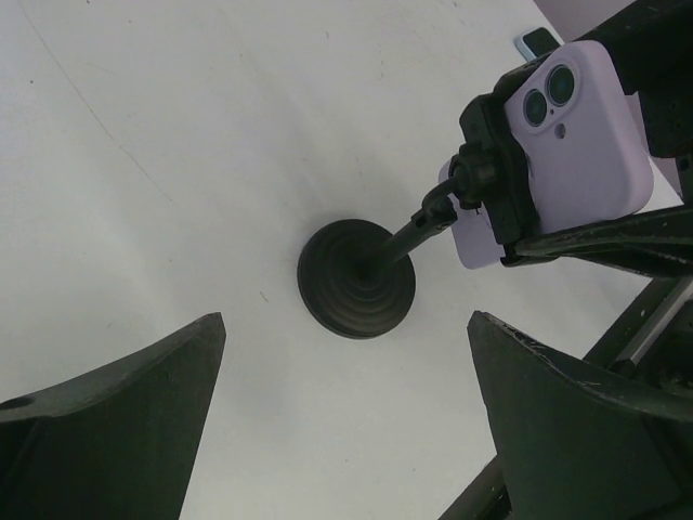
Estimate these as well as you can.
The photo places the surface at (261, 53) at a depth of forty-five centimetres.
Along the camera's viewing axis, the phone stand at pixel (357, 277) is thirty-eight centimetres out.
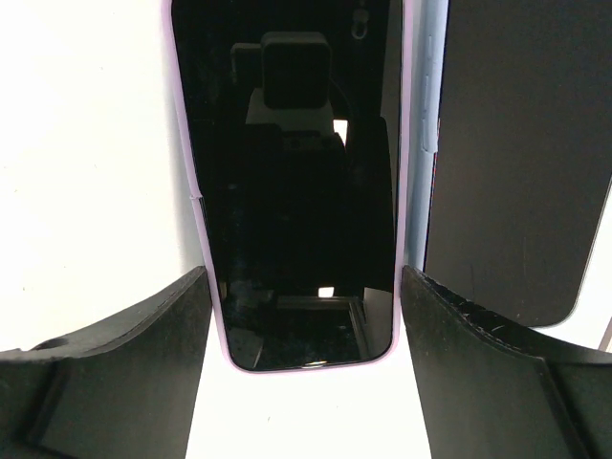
The photo places the lilac case at pixel (292, 182) at a depth of thirteen centimetres.
Along the camera's viewing axis, the surface at (327, 204) is fourteen centimetres out.
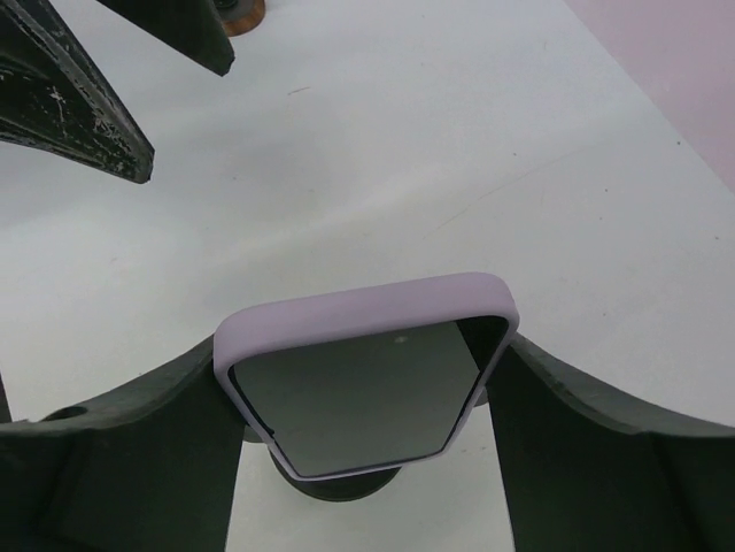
The photo places the surface at (399, 351) at a depth of eleven centimetres.
Along the camera's viewing axis, the surface at (674, 311) is forty-two centimetres out.
